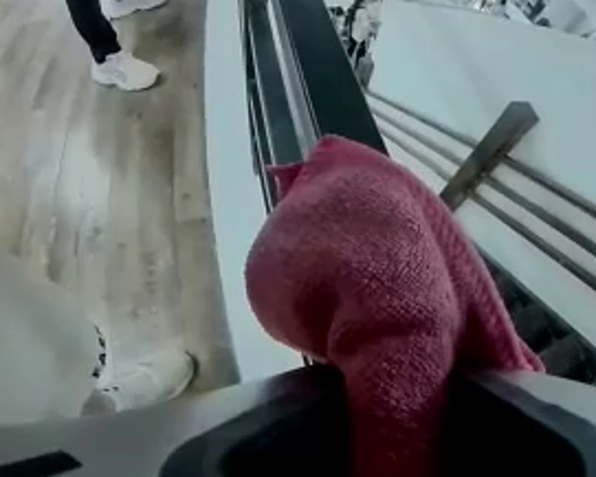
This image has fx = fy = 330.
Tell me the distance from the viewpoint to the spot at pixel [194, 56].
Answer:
1.35 meters
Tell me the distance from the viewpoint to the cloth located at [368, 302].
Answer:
0.09 meters
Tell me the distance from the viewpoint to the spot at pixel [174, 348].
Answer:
0.90 meters
